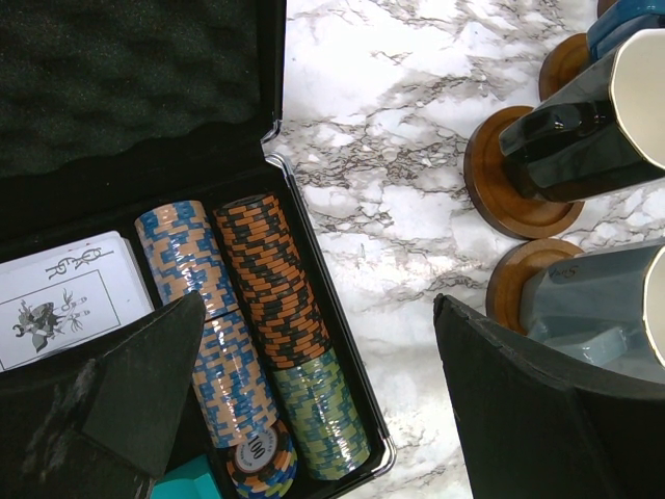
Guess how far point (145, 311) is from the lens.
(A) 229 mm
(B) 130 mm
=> A
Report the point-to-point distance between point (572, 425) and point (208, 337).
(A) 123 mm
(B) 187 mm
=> B
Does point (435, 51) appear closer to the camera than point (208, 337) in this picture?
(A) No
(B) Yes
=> A
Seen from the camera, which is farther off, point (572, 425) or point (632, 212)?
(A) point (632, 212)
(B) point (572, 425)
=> A
